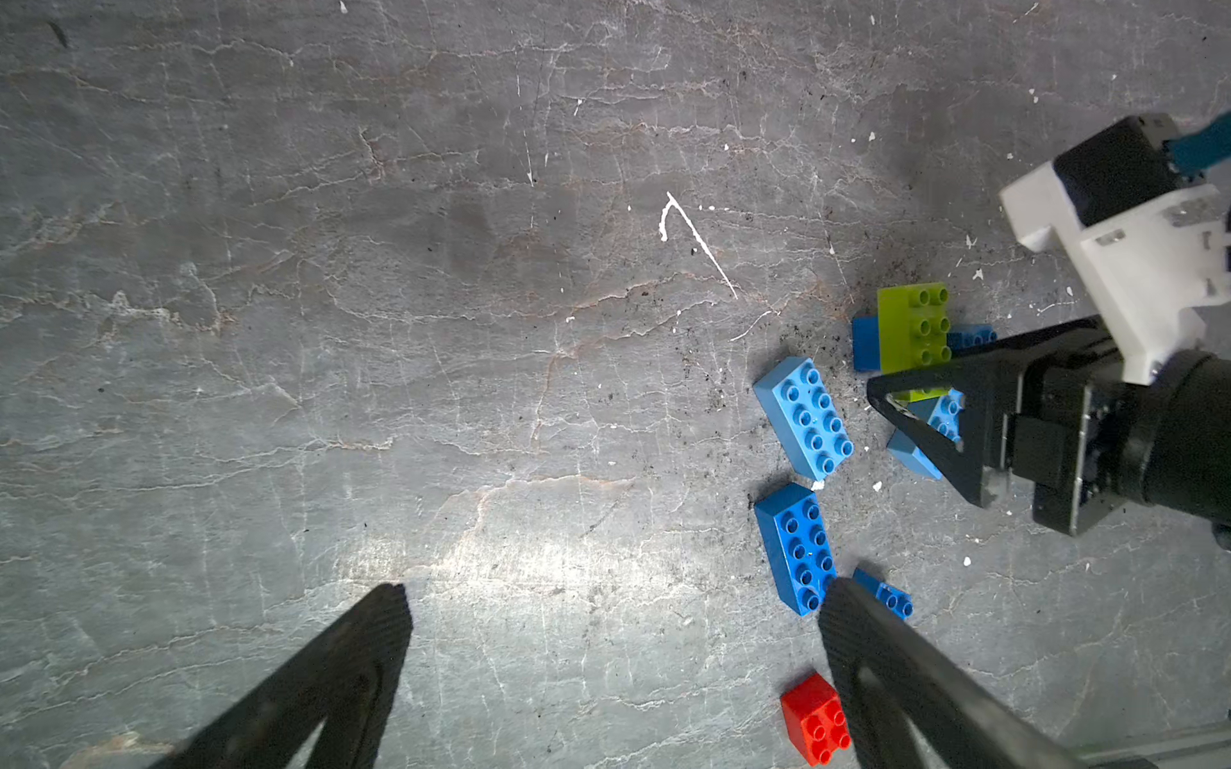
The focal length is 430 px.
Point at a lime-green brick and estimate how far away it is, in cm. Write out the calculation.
Position in the image: (912, 316)
Endpoints: (879, 330), (949, 325)
Apparent size = sqrt((949 - 879)^2 + (330 - 325)^2) = 70 px
Physical size ≈ 4.0 cm
Depth = focal length * physical size / apparent size = 430 * 4.0 / 70 = 24.6 cm
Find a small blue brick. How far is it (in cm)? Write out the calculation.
Position in the image: (792, 396)
Endpoints: (776, 433), (833, 404)
Apparent size = sqrt((833 - 776)^2 + (433 - 404)^2) = 64 px
Physical size ≈ 3.5 cm
Depth = focal length * physical size / apparent size = 430 * 3.5 / 64 = 23.5 cm
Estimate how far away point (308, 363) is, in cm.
18.9
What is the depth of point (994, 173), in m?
0.320
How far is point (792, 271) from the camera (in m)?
0.266
